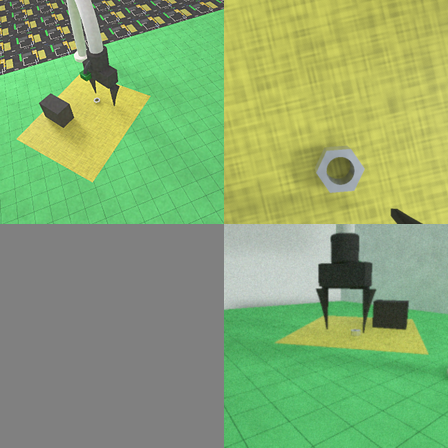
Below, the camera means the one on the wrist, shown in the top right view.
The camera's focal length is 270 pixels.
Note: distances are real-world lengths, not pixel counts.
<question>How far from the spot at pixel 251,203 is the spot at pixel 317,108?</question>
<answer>~76 mm</answer>
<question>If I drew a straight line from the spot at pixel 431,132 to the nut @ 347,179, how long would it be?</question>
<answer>~64 mm</answer>
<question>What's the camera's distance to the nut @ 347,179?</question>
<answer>~173 mm</answer>
